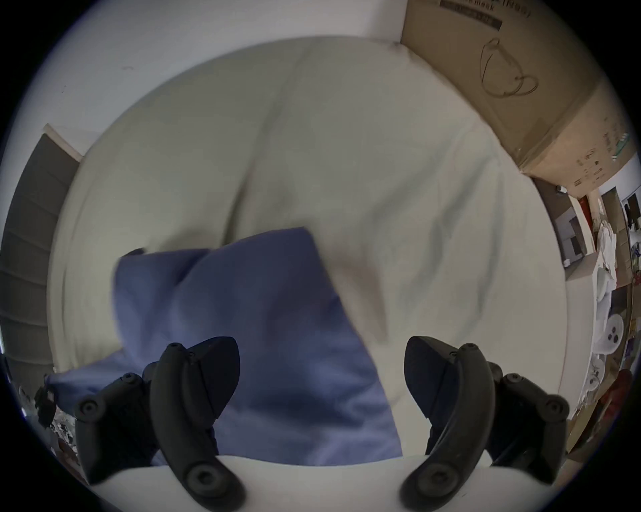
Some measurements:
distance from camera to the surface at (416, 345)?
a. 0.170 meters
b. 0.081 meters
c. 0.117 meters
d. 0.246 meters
c

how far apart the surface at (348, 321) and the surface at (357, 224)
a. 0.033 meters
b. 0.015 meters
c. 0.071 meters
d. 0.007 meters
c

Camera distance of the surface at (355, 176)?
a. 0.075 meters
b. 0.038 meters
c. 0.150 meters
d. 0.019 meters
c

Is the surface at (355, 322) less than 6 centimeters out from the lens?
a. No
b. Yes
a

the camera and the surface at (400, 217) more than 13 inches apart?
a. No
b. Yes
a

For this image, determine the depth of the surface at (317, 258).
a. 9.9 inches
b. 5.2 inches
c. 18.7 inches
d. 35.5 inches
b

